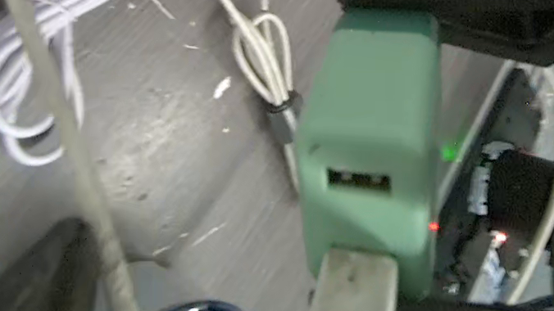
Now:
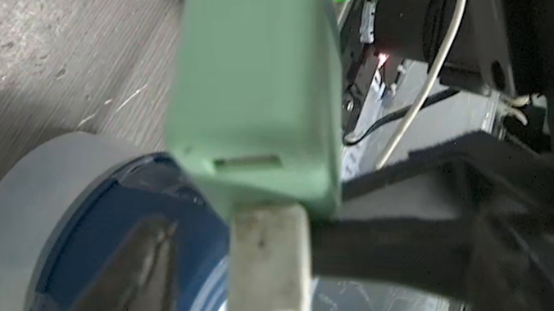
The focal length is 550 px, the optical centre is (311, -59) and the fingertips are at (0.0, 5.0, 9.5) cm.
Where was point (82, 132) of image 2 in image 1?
[154, 263]
